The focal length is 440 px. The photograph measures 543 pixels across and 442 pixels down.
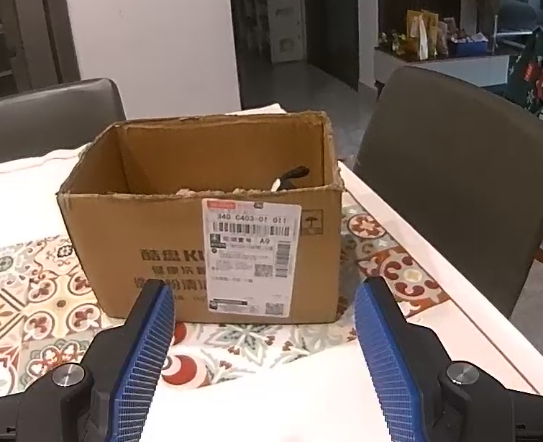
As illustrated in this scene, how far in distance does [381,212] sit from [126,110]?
1291mm

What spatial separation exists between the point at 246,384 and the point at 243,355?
32mm

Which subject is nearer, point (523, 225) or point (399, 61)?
point (523, 225)

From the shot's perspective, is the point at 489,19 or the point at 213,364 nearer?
the point at 213,364

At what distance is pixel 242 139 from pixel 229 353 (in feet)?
0.696

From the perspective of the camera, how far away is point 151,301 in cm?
11.2

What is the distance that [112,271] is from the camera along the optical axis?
37.7cm

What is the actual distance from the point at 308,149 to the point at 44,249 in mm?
355

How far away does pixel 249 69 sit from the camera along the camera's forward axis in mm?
3608

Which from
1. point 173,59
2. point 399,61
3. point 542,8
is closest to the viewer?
point 173,59

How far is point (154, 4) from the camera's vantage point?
1.383 m

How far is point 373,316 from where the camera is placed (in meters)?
0.108

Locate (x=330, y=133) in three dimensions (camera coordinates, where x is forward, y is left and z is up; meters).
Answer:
(0.397, -0.054, 0.079)

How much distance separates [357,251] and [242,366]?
18.9cm

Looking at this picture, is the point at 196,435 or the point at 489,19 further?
the point at 489,19

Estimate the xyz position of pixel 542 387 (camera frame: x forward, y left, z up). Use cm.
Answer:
(31.1, -23.1, -14.9)

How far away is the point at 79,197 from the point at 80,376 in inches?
11.02

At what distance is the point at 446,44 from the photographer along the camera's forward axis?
2356 millimetres

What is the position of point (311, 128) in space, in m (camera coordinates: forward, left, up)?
(0.437, -0.041, 0.092)

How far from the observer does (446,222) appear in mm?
549

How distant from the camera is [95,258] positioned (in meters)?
0.369

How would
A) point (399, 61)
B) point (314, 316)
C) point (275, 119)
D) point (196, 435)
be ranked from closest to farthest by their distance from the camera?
point (196, 435) → point (314, 316) → point (275, 119) → point (399, 61)

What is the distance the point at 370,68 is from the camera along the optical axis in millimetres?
2763
